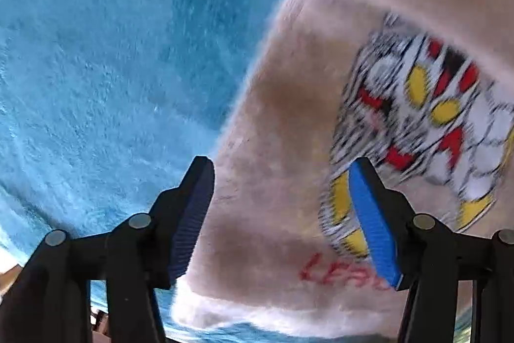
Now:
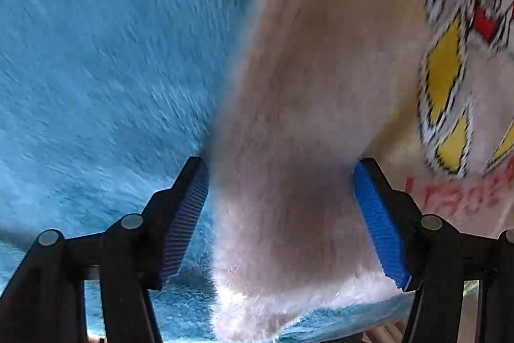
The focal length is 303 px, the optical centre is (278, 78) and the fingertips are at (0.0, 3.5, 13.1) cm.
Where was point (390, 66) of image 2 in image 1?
[296, 187]
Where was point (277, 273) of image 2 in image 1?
[206, 283]
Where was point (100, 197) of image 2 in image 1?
[124, 216]
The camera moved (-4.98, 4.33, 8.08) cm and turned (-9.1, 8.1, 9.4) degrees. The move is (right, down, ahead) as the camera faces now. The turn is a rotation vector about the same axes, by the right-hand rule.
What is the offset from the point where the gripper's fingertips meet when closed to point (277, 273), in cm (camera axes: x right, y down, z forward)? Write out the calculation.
Match in image 1: (206, 283)
Lens distortion: too large to triangulate
Estimated depth ≈ 14.2 cm
Right of the camera ≈ -0.1 cm
Down from the camera ≈ 10.7 cm
From the fingertips = (right, down, depth) - fingertips = (-0.1, 10.7, 14.2) - (0.0, 3.5, 13.1) = (-0.1, 7.2, 1.1) cm
Would closing now pinch that exact spot? no
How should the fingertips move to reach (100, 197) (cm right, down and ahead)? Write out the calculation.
Match in image 1: (124, 216)
Lens distortion: too large to triangulate
Estimated depth ≈ 11.9 cm
Right of the camera ≈ -8.6 cm
Down from the camera ≈ 5.7 cm
From the fingertips = (right, down, depth) - fingertips = (-8.6, 5.7, 11.9) - (0.0, 3.5, 13.1) = (-8.6, 2.2, -1.2) cm
Would closing now pinch that exact spot? no
